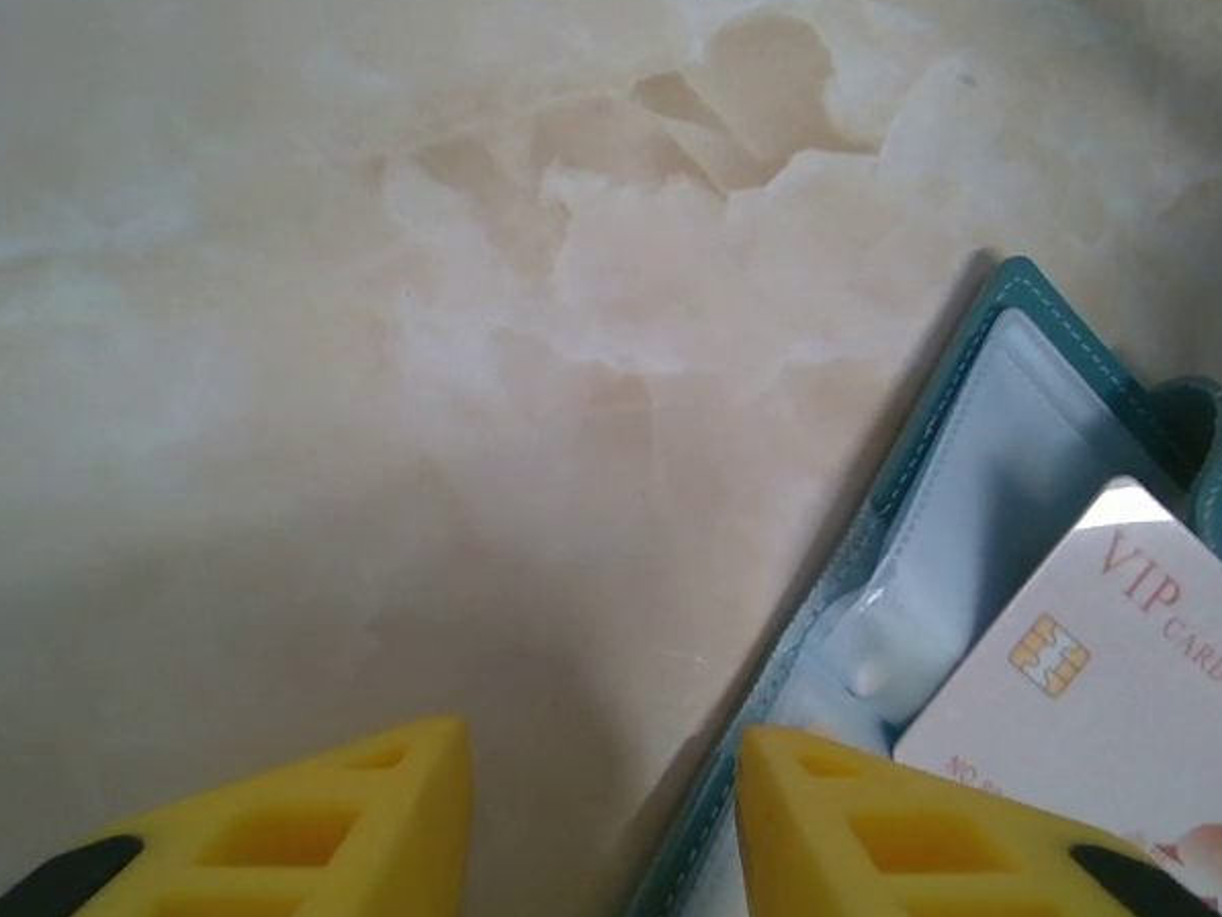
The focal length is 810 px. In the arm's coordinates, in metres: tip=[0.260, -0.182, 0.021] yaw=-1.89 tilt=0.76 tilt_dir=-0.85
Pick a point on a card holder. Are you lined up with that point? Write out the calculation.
Card holder: pixel (1032, 414)
Going straight down, the gripper lands at: (574, 749)
Offset right in the image ≈ 0.080 m
Offset up in the image ≈ 0.052 m
Image right, in the arm's axes = (cos(yaw), sin(yaw)) = (cos(-1.89), sin(-1.89)) = (-0.314, -0.949)
Image up, in the arm's axes = (-sin(yaw), cos(yaw)) = (0.949, -0.314)
Move = offset right × image right + offset up × image up = 0.080 × (-0.314, -0.949) + 0.052 × (0.949, -0.314) = (0.024, -0.092) m
Goal = tip + move = (0.260, -0.182) + (0.024, -0.092) = (0.284, -0.274) m
Length of the move = √(0.024² + (-0.092)²) = 0.095 m
Lined up (within 0.02 m)? 0.095 ≥ 0.02, so no
